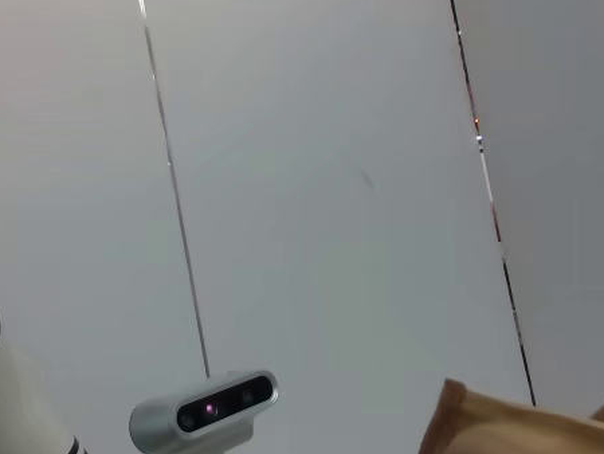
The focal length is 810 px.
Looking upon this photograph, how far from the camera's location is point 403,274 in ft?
3.226

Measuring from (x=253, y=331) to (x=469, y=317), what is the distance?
275mm

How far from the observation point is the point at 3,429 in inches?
20.21

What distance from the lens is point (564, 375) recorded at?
95.8 centimetres

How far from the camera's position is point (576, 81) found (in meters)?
0.877

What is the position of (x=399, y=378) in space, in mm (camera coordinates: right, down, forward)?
(116, 180, 965)

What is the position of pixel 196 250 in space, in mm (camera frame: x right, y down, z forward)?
(-118, 26, 909)

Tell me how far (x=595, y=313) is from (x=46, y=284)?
594mm

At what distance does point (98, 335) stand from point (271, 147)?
29.1 cm

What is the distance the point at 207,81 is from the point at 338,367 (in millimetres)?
364

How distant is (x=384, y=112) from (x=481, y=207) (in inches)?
6.72

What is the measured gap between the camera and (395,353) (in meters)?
0.967

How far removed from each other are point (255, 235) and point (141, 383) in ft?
0.686

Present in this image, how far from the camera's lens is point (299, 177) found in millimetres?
958

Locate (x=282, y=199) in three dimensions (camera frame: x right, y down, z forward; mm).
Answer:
(-23, -32, 948)

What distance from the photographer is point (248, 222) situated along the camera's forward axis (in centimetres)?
93.2

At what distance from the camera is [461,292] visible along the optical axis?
1003mm

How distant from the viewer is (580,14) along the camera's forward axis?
861mm
